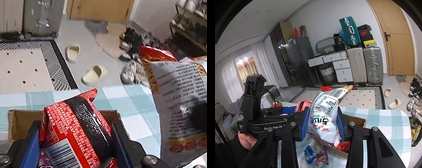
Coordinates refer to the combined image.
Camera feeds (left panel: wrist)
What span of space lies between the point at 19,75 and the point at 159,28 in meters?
1.716

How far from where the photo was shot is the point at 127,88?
0.539 metres

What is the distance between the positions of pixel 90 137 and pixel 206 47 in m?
1.554

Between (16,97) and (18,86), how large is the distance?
69.3 cm

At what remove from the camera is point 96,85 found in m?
1.284

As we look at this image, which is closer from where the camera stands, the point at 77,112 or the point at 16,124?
the point at 77,112

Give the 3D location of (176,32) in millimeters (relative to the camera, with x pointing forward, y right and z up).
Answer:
(1710, 793, 533)

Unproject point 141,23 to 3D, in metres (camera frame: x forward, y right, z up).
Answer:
(2.352, 0.549, 0.843)

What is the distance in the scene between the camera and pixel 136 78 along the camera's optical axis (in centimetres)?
141.7

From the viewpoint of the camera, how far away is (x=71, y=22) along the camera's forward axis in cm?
203.1

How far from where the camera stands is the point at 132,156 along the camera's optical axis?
0.082 m

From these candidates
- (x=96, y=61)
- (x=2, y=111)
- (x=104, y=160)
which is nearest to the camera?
(x=104, y=160)

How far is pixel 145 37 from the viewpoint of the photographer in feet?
6.407

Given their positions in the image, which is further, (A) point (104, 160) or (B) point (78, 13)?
(B) point (78, 13)

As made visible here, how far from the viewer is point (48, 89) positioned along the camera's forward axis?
110.3 centimetres

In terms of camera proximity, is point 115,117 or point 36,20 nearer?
point 115,117

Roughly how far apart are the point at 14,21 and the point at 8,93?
720 millimetres

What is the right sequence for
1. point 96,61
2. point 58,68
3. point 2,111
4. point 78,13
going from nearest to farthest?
point 2,111 → point 58,68 → point 96,61 → point 78,13

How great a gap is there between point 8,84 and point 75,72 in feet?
1.677

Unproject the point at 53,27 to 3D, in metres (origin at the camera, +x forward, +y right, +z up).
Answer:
(1.522, -0.454, 0.528)

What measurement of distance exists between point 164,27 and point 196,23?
57.5cm

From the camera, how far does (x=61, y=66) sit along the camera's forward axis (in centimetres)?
132.3

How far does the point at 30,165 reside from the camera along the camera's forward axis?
7.7 centimetres
